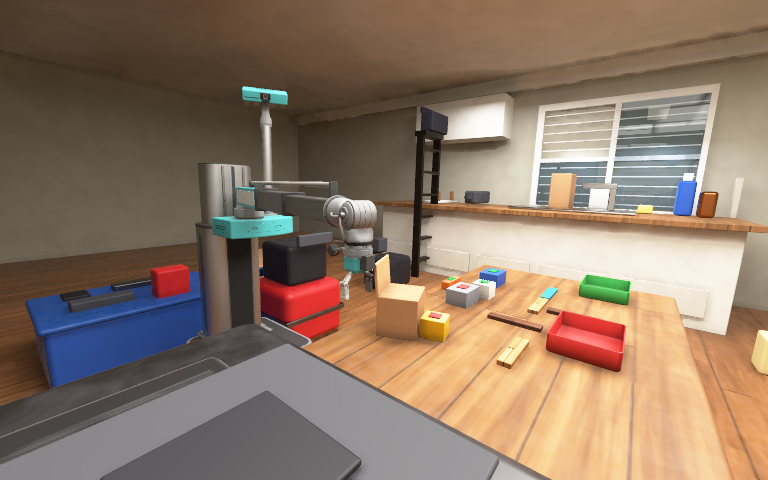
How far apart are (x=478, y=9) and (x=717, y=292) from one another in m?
3.124

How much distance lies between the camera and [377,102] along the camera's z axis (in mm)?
5893

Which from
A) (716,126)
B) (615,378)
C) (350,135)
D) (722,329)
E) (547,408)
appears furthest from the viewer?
(350,135)

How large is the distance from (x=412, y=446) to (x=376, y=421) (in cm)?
3.1

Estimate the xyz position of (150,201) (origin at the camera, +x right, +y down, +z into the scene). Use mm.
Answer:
(-3974, -655, 5432)

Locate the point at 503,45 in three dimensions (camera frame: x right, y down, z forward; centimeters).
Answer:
(130.7, -212.7, 349.1)

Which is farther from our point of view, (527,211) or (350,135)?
(350,135)

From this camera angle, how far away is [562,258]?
331.7 cm

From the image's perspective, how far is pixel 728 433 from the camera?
1.555 meters

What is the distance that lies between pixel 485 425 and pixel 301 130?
306.77 inches

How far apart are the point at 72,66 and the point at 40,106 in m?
0.717

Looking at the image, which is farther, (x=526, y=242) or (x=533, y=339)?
(x=526, y=242)

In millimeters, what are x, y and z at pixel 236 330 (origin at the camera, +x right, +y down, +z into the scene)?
(-192, 118, 415)

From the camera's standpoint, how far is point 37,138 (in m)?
4.341

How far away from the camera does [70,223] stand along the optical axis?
469.7 centimetres

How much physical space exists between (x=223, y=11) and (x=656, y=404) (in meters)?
3.919

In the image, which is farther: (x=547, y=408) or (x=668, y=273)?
(x=668, y=273)

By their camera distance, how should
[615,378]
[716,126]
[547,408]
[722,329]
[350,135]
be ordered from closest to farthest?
[547,408], [615,378], [722,329], [716,126], [350,135]

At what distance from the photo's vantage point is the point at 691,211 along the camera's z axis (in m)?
3.165

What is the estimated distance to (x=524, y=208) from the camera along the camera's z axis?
3618 mm

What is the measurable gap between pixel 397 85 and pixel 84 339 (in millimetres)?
4737

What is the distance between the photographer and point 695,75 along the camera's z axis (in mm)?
3371

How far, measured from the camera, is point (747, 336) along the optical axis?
2.642 m
